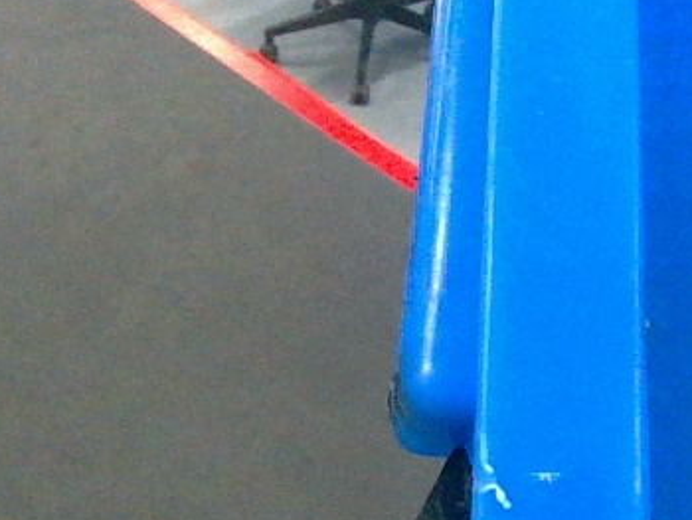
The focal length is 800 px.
In this image, the depth of the point at [631, 127] is roughly 8 cm.
The point at [556, 277] appears at a camera distance of 7 cm.
The distance from the camera to the point at [629, 224] comes out to 7 cm.
Relative to the camera, the point at [151, 58] sits at a depth of 84 cm.
